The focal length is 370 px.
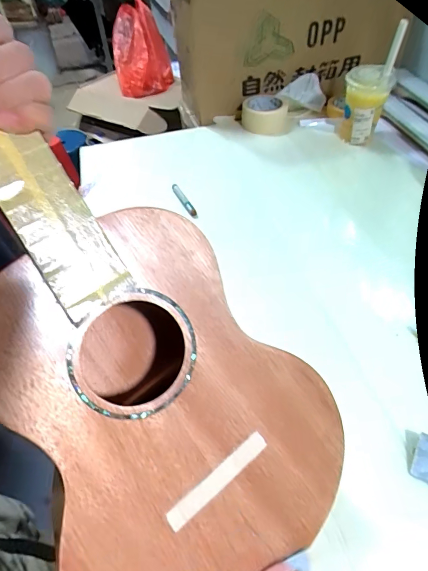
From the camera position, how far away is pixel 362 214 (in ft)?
2.267

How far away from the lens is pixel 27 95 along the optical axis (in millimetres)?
213

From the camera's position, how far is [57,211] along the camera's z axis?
0.223 m

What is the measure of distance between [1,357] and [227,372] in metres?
0.146

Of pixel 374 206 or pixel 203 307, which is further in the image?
pixel 374 206

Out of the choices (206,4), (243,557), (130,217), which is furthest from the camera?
(206,4)

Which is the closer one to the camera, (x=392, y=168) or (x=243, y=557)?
(x=243, y=557)

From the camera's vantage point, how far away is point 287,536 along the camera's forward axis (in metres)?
0.288

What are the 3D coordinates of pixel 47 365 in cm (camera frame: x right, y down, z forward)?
(-10.0, 4.8, 22.5)

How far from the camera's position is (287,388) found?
293mm

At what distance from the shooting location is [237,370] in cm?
27.8

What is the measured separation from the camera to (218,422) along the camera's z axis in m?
0.268

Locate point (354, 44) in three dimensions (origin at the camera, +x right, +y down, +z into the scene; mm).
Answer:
(300, -513, 796)

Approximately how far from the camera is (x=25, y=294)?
218 mm

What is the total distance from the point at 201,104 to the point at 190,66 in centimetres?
13.7

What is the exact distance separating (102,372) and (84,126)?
113.8cm

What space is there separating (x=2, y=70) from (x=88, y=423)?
0.686 feet

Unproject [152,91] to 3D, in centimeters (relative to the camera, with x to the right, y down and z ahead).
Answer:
(-18.8, -59.5, 114.3)

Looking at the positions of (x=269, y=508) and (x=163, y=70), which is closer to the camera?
(x=269, y=508)

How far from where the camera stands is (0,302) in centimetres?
21.2

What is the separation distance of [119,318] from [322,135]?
0.679 m

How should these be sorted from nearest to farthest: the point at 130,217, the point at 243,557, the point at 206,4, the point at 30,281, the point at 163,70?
the point at 30,281, the point at 130,217, the point at 243,557, the point at 206,4, the point at 163,70

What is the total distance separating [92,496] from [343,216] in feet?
2.071
